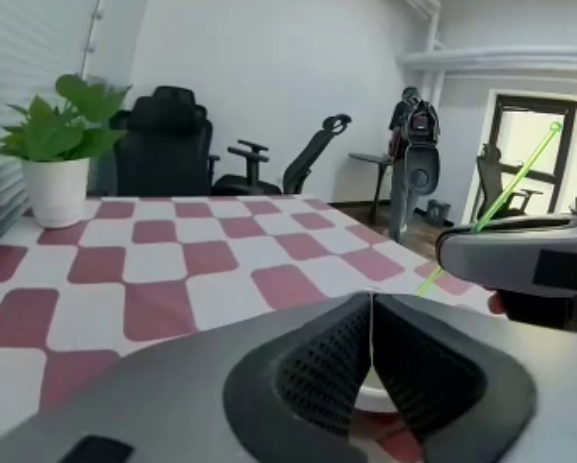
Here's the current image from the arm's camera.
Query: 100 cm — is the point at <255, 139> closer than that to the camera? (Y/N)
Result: N.
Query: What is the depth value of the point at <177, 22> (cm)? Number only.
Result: 154.4
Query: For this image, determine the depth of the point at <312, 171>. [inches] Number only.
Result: 102.3
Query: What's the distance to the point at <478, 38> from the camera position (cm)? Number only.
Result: 172.9
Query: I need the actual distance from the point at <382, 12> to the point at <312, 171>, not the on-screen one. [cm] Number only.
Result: 204.6
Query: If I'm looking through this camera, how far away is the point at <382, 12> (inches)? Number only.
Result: 81.9
